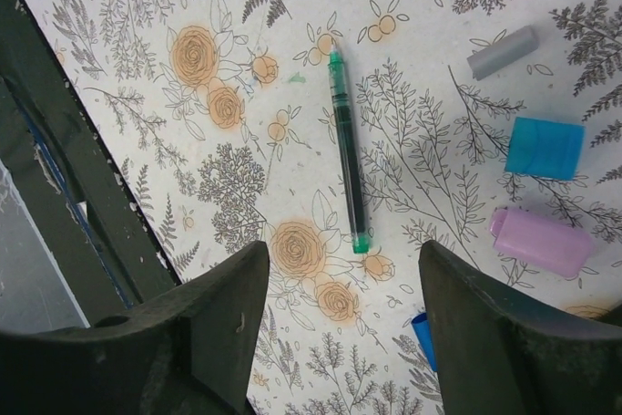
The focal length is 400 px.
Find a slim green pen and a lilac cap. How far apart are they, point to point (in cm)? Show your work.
Slim green pen: pixel (345, 131), depth ≈ 22.4 cm
Lilac cap: pixel (538, 241), depth ≈ 18.5 cm
Offset in the image plane ≈ 10.8 cm
Depth offset = 22.4 − 18.5 = 3.9 cm
Distance = √(offset in the image plane² + depth offset²) = √(10.8² + 3.9²) = 11.5 cm
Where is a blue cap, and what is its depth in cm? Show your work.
Location: (546, 141)
Edges: (540, 176), (549, 121)
Size in the image = √((549 − 540)² + (176 − 121)²) = 56 px
Actual size ≈ 2.5 cm
Distance = focal length × actual size / size in the image = 400 × 2.5 / 56 = 17.9 cm
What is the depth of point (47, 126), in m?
0.333
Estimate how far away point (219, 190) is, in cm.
27.5
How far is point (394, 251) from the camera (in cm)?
23.3
